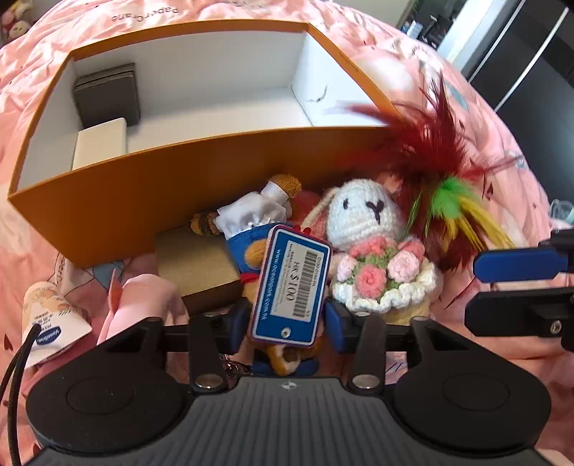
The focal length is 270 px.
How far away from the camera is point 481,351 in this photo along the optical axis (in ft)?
0.201

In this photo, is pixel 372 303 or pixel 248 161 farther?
pixel 248 161

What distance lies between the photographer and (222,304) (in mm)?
200

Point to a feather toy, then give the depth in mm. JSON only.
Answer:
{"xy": [431, 169], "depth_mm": 156}

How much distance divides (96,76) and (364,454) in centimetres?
36.0

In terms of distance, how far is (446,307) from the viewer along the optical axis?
0.552ft

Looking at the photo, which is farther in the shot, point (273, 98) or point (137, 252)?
point (273, 98)

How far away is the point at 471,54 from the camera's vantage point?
1273mm

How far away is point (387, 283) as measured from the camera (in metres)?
0.135

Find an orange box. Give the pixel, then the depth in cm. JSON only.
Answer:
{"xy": [118, 201], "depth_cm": 14.3}

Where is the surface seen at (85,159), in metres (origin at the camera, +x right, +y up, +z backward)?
(-0.210, 0.083, -0.208)

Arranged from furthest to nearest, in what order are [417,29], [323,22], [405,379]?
[417,29]
[323,22]
[405,379]

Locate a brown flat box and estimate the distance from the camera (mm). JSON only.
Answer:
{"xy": [194, 265], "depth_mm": 185}

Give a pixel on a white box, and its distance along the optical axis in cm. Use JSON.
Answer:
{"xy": [100, 143], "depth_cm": 22.0}

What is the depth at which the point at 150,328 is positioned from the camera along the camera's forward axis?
8.4 cm

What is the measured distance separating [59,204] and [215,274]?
0.393ft

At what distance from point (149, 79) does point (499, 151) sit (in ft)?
1.708

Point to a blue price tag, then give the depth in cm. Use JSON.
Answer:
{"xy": [291, 287], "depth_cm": 13.8}

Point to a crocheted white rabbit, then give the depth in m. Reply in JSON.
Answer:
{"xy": [362, 215], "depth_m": 0.162}

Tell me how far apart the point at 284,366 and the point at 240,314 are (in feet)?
0.135

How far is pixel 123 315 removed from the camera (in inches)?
4.68

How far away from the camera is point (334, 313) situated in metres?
0.122

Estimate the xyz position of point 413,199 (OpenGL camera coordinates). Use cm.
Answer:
(8.0, 2.6, -15.8)
